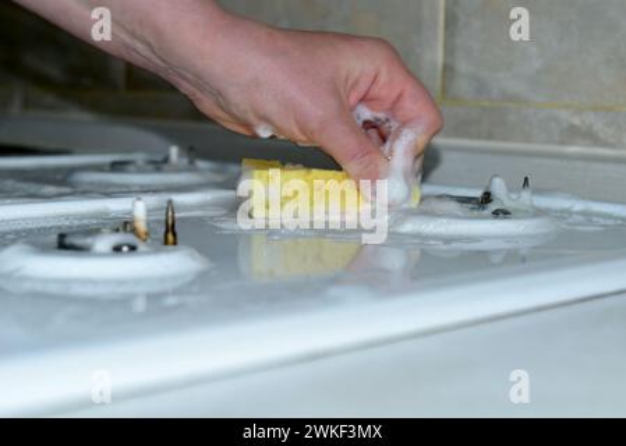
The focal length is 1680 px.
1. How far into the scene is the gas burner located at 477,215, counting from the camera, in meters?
0.879 meters
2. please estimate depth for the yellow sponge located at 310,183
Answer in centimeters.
90.2 centimeters
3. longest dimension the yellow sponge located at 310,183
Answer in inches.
3.8 inches
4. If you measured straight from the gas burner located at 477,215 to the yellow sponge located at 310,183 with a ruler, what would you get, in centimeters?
9.2 centimeters
